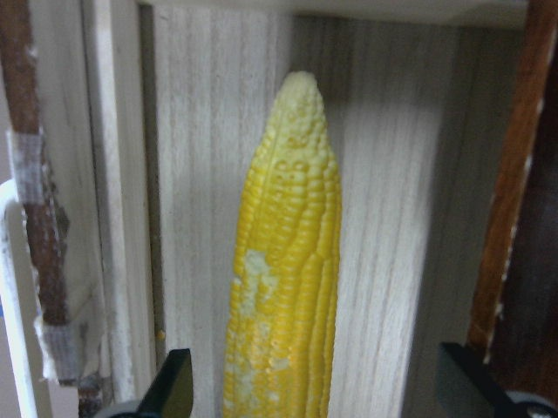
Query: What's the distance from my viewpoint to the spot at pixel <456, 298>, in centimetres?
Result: 21.1 centimetres.
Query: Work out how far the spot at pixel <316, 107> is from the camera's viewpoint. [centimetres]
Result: 13.0 centimetres.
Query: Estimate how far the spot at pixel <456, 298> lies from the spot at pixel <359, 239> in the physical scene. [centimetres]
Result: 6.3 centimetres.
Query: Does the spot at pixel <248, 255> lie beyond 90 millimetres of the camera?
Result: Yes.
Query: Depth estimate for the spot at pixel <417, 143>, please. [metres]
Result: 0.186 metres.
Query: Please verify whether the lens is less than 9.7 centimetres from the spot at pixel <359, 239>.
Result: No.
